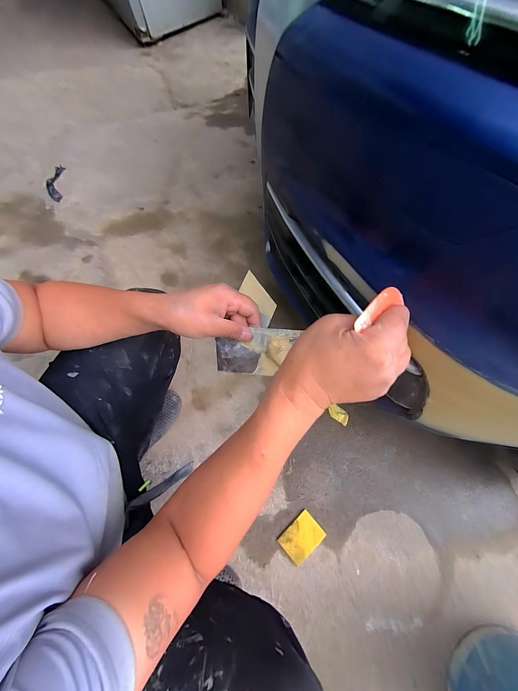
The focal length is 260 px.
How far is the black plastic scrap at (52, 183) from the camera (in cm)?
106.5
